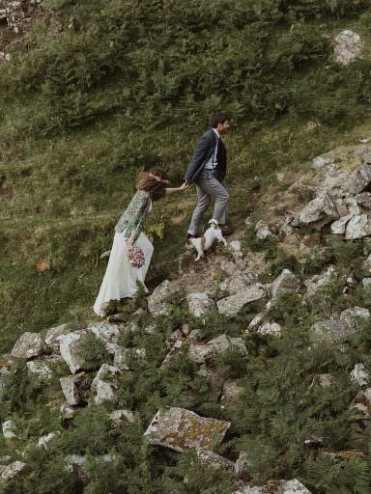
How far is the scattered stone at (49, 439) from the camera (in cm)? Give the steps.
Edge pixels: (39, 447), (56, 431)
Physical size ≈ 29.7 cm
Size in the image = √((56 - 39)² + (447 - 431)²) = 23 px
Focal length ≈ 590 px
Depth = focal length × physical size / size in the image = 590 × 29.7 / 23 = 761.9 cm
